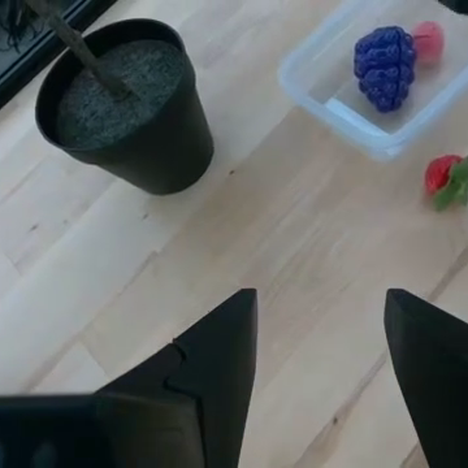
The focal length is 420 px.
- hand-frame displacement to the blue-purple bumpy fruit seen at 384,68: 64 mm right, 68 mm up, 247 mm forward
